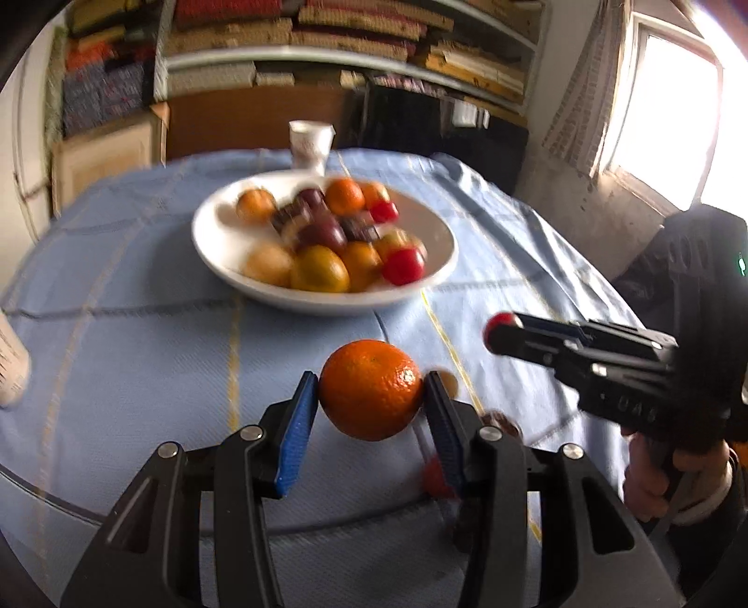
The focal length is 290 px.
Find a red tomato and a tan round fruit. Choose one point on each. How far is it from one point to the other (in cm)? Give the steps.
Red tomato: pixel (403, 267), depth ≈ 20.0 cm
Tan round fruit: pixel (269, 262), depth ≈ 19.0 cm
Difference in the image plane ≈ 9.4 cm
Depth difference = 20.0 - 19.0 = 1.0 cm
Straight-line distance = √(difference in the image plane² + depth difference²) = √(9.4² + 1.0²) = 9.5 cm
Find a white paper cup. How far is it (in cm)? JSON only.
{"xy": [310, 138], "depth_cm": 38.3}
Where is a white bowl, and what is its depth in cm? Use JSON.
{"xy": [224, 241], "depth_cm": 24.2}
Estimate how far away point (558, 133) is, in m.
1.08
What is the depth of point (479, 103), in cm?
113.8
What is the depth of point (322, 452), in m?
0.14
